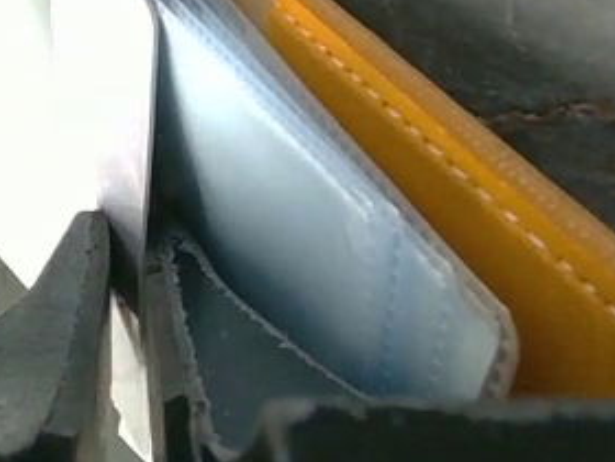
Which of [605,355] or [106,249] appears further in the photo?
[106,249]

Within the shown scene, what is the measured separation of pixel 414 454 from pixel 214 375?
52 mm

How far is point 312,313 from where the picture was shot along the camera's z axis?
0.371 feet

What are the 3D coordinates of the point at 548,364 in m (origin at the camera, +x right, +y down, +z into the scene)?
(0.021, 0.012, 0.094)

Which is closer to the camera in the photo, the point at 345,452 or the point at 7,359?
the point at 345,452

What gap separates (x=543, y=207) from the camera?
8.9 cm

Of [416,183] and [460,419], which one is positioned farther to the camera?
[416,183]

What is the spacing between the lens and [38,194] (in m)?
0.173

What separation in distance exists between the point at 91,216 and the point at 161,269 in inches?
0.96

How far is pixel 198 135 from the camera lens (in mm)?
120

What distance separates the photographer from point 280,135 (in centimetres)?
10.7

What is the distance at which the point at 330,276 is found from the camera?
0.354 ft

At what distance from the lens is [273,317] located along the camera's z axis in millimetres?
121

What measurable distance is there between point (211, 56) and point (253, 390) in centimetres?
4.6

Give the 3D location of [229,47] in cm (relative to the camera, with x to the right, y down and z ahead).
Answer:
(-0.9, -2.2, 11.0)

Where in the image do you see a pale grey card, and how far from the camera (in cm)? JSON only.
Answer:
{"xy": [99, 64], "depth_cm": 13.3}

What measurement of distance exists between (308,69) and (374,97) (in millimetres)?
11

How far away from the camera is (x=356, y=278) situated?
10.4cm
